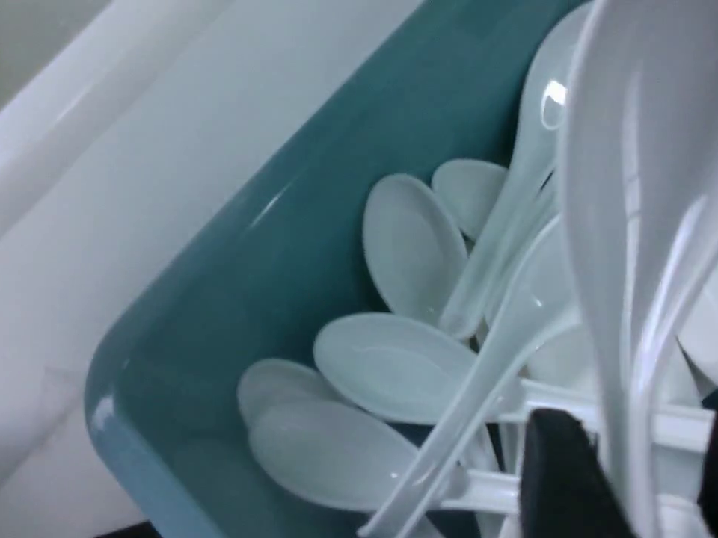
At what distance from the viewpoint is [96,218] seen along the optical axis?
25.7 centimetres

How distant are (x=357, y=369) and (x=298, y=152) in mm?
83

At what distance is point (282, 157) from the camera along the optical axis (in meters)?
0.236

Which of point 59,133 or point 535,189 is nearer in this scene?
point 59,133

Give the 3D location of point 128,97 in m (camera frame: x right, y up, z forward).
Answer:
(-0.072, 0.054, 0.218)

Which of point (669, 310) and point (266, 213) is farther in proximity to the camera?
point (266, 213)

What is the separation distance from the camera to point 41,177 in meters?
0.208

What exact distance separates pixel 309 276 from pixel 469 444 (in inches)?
3.50

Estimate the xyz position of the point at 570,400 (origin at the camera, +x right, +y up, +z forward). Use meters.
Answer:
(0.073, -0.045, 0.230)

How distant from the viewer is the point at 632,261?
0.125 metres

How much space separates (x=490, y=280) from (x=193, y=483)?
5.06 inches

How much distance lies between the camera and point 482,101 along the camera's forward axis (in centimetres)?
28.1

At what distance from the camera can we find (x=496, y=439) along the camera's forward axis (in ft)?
0.796

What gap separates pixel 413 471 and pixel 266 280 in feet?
0.287

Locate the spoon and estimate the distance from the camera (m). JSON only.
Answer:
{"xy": [649, 186], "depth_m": 0.123}

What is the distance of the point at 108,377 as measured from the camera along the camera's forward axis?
0.227m

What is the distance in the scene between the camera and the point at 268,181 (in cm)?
23.6

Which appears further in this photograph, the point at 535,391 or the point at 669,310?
the point at 535,391
